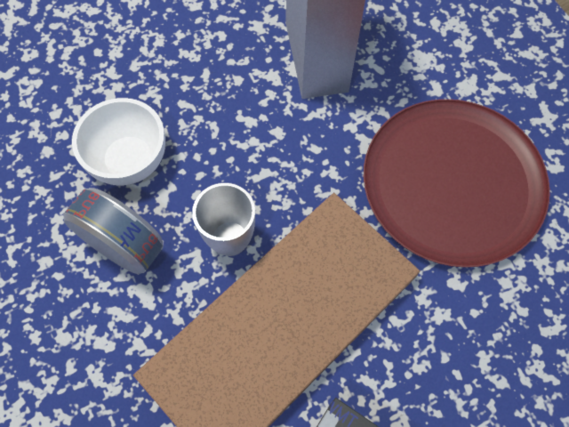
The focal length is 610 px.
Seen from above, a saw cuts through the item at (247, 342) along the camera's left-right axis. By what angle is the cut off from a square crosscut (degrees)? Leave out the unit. 45
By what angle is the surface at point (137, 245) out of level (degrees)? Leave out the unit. 55
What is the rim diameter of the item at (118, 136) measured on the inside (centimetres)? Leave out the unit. 7.7
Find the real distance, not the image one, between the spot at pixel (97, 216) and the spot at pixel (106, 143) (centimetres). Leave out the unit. 13.9
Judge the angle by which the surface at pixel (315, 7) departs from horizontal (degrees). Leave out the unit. 90
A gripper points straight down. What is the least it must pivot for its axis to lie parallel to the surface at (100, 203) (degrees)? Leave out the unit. 82
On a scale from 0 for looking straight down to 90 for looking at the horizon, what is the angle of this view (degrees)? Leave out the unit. 22
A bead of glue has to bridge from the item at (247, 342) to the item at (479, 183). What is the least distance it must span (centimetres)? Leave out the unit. 0.8
